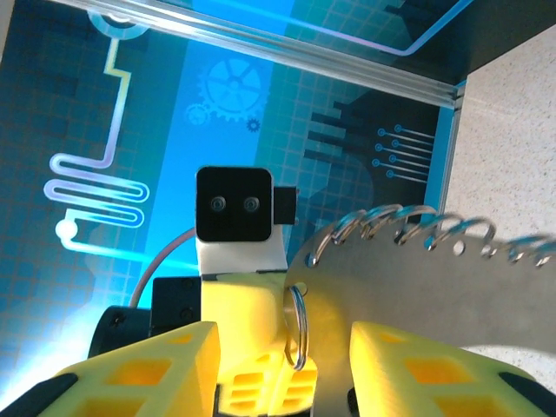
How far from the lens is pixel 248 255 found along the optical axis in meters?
0.179

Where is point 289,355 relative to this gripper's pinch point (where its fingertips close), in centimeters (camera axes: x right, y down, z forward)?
(0.2, 0.7, 0.6)

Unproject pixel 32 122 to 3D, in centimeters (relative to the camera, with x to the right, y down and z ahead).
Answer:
(-49.3, -17.8, 67.2)

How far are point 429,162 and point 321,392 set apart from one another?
2.678ft

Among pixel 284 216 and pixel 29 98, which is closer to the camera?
pixel 284 216

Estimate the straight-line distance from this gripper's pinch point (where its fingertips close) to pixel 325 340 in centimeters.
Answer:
1.5

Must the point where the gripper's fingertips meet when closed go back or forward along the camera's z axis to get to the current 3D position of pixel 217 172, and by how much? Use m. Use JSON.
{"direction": "forward", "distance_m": 0.088}

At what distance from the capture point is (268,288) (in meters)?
0.102

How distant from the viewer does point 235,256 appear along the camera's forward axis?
6.98 inches

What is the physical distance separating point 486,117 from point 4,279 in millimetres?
986

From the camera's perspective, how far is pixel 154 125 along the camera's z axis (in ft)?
2.344

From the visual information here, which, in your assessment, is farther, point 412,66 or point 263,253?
point 412,66

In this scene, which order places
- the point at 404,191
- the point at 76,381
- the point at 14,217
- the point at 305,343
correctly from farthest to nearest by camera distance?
the point at 404,191 > the point at 14,217 > the point at 305,343 > the point at 76,381

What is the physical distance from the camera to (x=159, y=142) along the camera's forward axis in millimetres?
716

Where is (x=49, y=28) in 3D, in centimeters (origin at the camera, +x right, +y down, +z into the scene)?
(-46.3, -37.0, 67.7)

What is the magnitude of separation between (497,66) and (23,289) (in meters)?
1.021

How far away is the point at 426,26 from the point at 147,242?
2.227ft

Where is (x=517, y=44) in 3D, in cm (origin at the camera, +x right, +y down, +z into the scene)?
(42.5, -29.9, 60.1)

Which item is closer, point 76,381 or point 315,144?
point 76,381

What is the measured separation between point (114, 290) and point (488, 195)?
2.442ft

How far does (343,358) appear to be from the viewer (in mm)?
101

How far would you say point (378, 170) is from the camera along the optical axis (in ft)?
2.609

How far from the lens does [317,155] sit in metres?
0.772

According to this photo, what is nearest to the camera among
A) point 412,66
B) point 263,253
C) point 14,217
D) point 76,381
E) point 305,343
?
point 76,381

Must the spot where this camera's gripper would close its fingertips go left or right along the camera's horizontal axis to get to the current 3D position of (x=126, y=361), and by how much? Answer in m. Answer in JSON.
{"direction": "left", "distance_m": 0.033}

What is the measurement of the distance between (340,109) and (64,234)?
649 mm

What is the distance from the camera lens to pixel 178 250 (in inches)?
27.11
